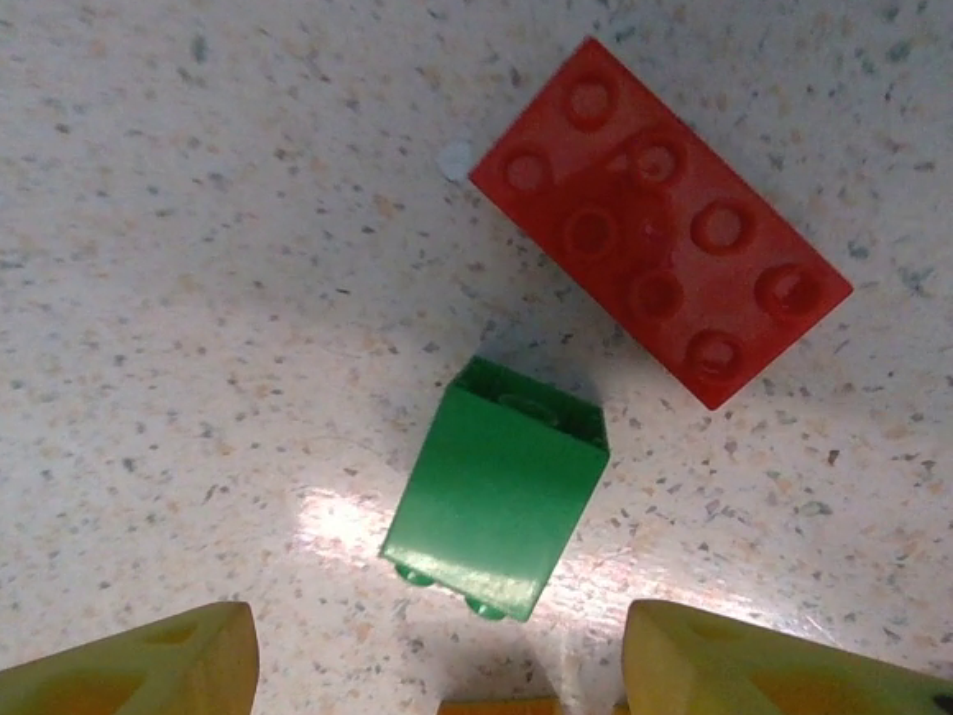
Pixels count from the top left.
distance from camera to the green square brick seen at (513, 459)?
11.7 centimeters
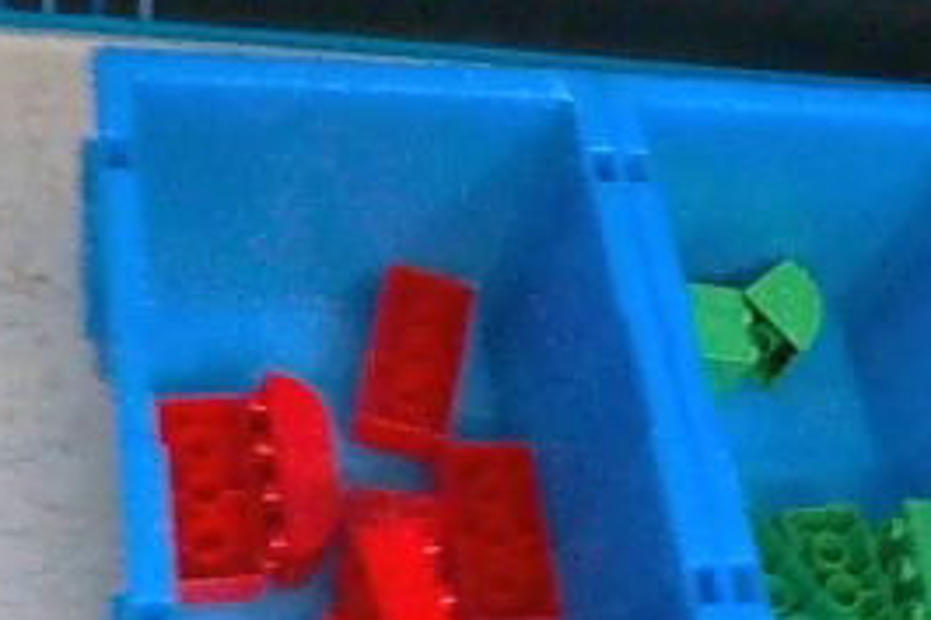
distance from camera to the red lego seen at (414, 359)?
47.1 centimeters
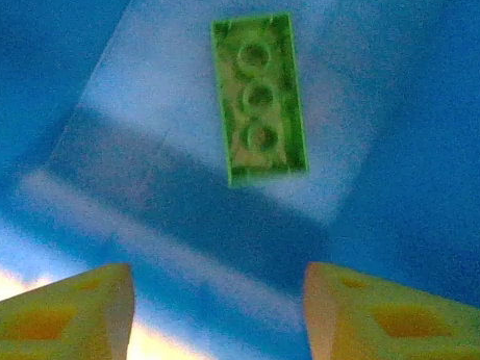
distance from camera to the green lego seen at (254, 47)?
16.4 centimeters
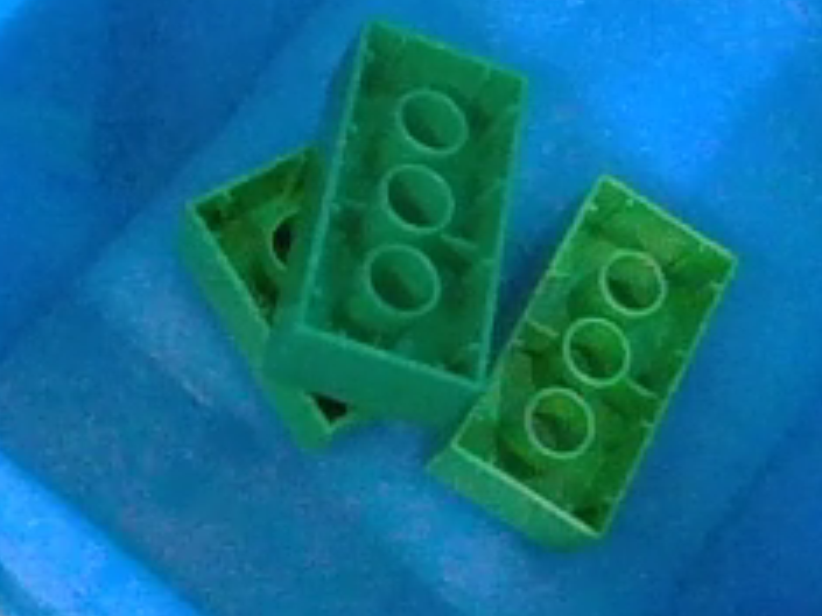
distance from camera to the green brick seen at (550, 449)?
25.1 centimeters
